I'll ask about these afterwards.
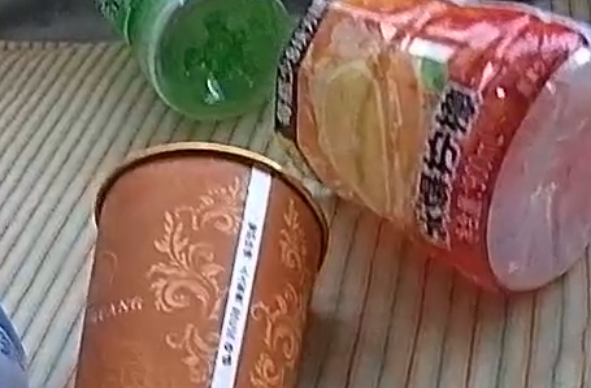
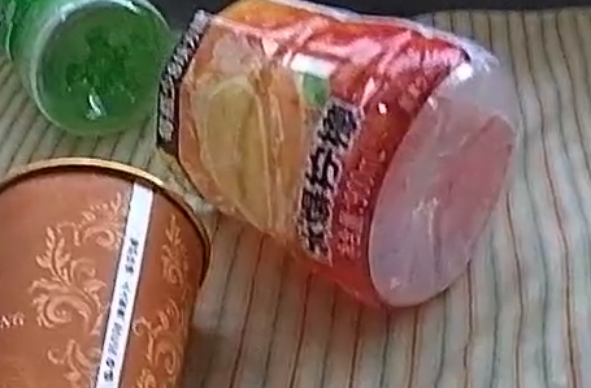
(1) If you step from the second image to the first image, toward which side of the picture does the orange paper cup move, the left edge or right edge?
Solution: Right edge
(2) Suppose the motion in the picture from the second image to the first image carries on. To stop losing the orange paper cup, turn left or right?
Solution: Right
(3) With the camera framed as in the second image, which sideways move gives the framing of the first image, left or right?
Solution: Left
